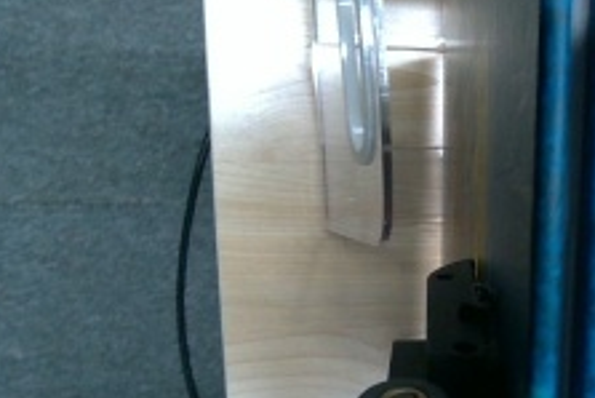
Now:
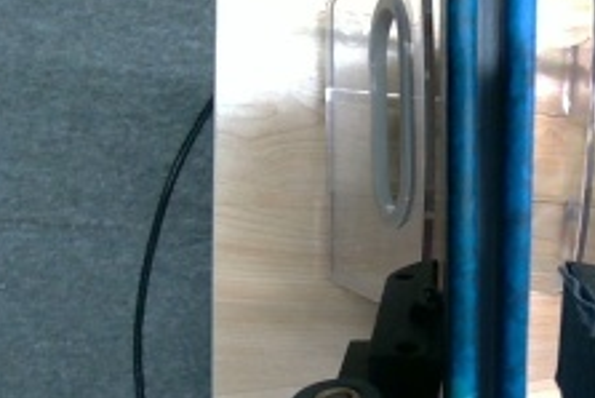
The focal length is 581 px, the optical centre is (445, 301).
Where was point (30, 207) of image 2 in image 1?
[74, 188]
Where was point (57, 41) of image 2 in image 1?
[87, 26]
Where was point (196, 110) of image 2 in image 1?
hidden
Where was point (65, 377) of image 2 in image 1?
[116, 349]
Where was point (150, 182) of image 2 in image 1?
[183, 159]
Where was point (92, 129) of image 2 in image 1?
[125, 110]
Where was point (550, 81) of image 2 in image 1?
hidden
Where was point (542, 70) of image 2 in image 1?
hidden
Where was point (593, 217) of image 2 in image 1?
out of view
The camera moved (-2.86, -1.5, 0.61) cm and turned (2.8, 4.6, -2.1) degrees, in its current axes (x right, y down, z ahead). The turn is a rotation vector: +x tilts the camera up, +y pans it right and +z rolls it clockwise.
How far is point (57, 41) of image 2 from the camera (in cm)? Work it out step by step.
Match in image 1: (87, 26)
Lens distortion: small
Without the rotation = (87, 26) rotated by (-2.8, -4.6, 2.1) degrees = (39, 32)
Parallax in x = 39 - 57 = -18 px
Pixels from centre = 39 - 445 = -406 px
Depth = (focal length * move right - pixels from centre * move ahead) / parallax = (581 * (-2.86) - (-406) * 0.61) / (-18) = (-1661.66 - (-247.66)) / (-18) = -1414 / (-18) = 78.6 cm
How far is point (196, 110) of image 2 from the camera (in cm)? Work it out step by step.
Match in image 1: hidden, so can't triangulate
Estimated depth ≈ 86.2 cm
